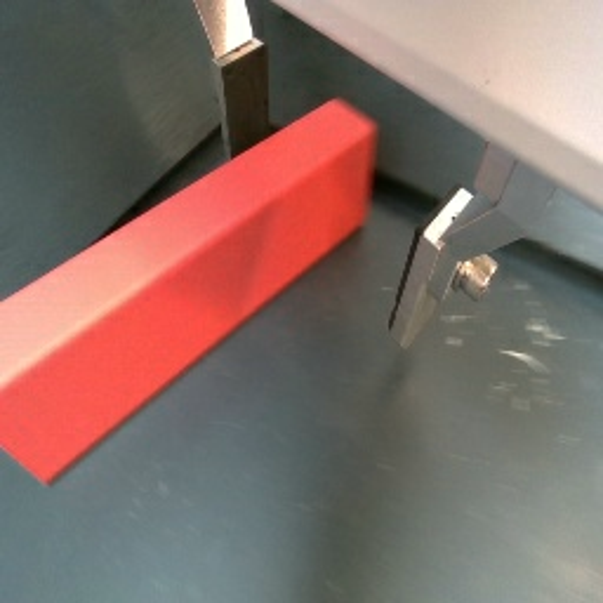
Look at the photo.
Query: Compare the depth of the point at 401,370 and the point at 389,210. Which is farther? Format: JSON
Result: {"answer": "point at 389,210"}
Query: In this image, which is closer: the point at 441,338 or the point at 128,559? Format: JSON
Result: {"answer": "point at 128,559"}
Query: Determine whether the point at 385,448 is positioned at a distance of less than 8 cm from the camera. Format: JSON
Result: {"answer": false}
Query: How far from the camera would you say the point at 239,250 is? (Unit: cm) Format: JSON
Result: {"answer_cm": 13.3}
Query: Let me know the depth of the point at 394,396. (Unit: cm) Format: JSON
Result: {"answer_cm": 13.4}
